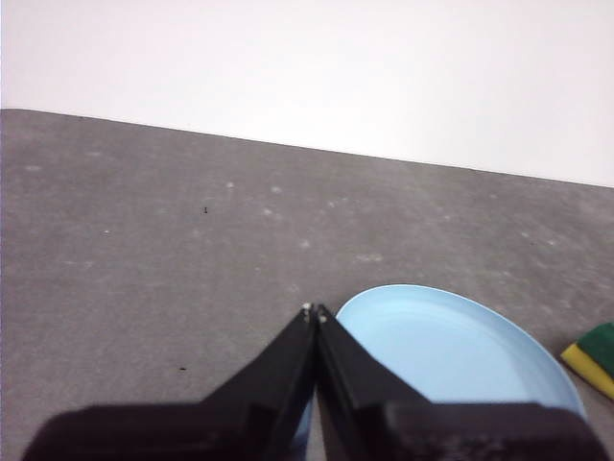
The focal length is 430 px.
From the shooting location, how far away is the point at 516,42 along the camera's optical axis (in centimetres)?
76.1

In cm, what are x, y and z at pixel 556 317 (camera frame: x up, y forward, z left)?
(-9.6, 48.8, -27.0)

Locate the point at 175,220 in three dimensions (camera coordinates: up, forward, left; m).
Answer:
(0.012, 0.495, 0.158)

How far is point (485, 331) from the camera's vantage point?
42.4cm

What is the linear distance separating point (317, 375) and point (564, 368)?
0.396 metres

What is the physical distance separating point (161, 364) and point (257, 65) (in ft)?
1.773

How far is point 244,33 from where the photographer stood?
687 mm

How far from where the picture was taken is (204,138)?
2.410ft

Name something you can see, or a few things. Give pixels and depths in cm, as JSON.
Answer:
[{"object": "cloth", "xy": [595, 353], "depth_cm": 39.9}, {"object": "plate", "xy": [452, 351], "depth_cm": 39.4}, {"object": "grey tabletop", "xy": [144, 251], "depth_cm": 43.5}]

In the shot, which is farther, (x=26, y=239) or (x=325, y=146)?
(x=325, y=146)

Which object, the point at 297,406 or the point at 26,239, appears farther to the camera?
the point at 26,239

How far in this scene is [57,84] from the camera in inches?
26.74

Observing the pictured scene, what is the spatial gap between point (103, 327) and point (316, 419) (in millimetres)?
178

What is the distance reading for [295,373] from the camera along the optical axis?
0.302 feet

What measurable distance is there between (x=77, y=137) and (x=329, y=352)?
659 millimetres

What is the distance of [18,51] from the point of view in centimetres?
64.6

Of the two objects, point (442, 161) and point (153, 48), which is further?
point (442, 161)

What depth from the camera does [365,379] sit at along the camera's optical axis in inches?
3.41
